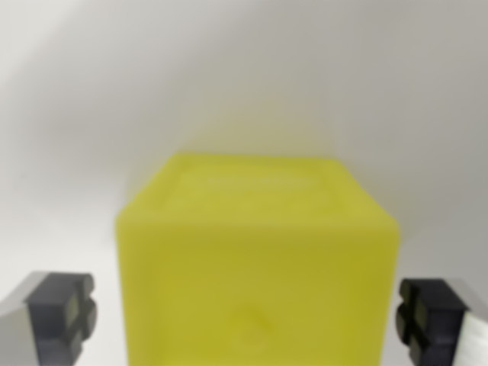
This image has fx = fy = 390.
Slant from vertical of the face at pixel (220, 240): 81 deg
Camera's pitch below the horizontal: 74 deg
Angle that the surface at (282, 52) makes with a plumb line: 90 deg
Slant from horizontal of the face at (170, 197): 90 deg
